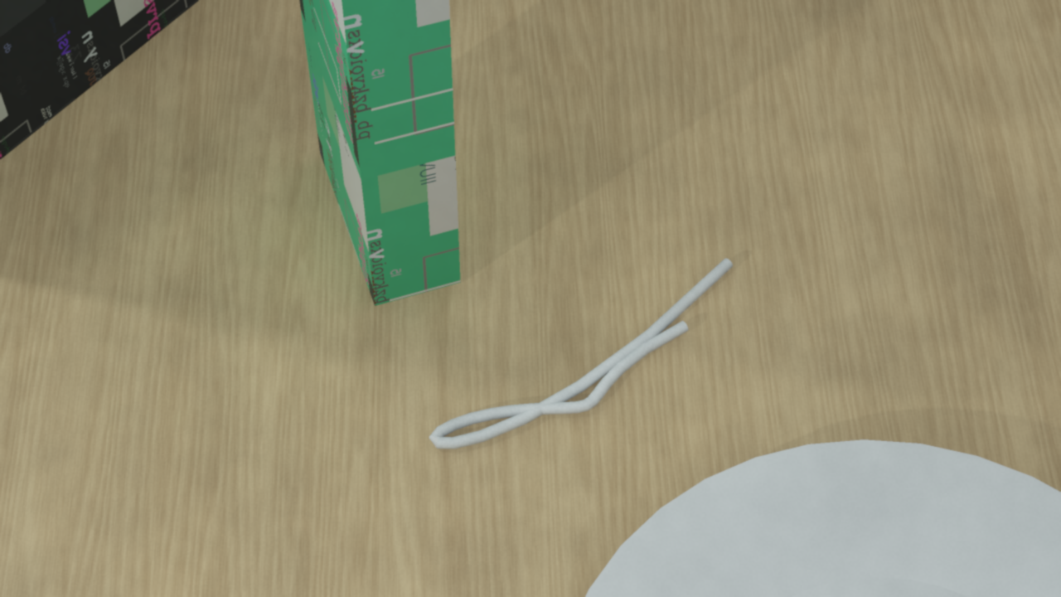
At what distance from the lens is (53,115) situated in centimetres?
81.2

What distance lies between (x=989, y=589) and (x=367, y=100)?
11.30 inches

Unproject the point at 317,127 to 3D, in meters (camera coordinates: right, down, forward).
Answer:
(-0.089, -0.072, 0.783)

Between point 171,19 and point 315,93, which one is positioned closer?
point 315,93

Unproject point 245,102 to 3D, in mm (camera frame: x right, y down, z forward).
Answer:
(-125, -86, 819)

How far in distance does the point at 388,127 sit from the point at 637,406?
15.3 cm

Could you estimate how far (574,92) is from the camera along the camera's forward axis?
824 millimetres

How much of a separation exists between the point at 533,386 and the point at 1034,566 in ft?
0.660

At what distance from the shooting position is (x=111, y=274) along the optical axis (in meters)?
0.766

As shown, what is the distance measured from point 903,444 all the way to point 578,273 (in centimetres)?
15.1

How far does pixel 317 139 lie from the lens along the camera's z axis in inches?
31.79

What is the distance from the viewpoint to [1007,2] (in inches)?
33.72

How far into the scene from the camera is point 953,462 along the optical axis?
2.305 feet

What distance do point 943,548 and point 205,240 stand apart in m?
0.323

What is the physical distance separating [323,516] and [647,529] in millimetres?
123

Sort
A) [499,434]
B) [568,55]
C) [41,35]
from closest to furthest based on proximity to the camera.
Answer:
[499,434] < [41,35] < [568,55]

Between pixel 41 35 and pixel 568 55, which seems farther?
pixel 568 55

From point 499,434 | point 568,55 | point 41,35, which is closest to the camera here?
point 499,434

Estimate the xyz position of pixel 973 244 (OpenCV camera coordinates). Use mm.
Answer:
(185, -23, 778)

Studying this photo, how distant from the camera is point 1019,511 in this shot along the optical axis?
693mm

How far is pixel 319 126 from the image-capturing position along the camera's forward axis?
0.776 metres

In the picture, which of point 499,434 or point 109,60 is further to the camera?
point 109,60

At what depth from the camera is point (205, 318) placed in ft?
2.475
